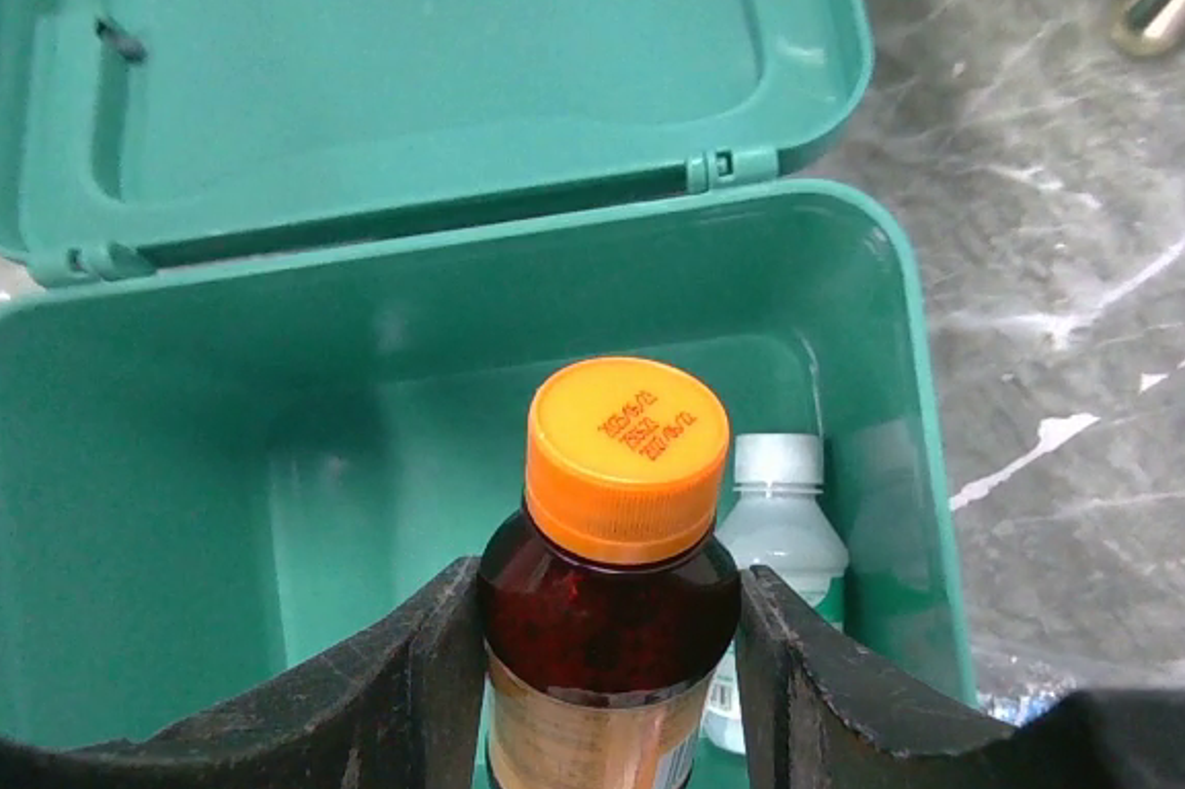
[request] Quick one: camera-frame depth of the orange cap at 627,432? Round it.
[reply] 11 centimetres
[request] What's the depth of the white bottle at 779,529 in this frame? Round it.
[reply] 25 centimetres
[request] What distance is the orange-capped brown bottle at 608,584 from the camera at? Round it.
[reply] 11 centimetres
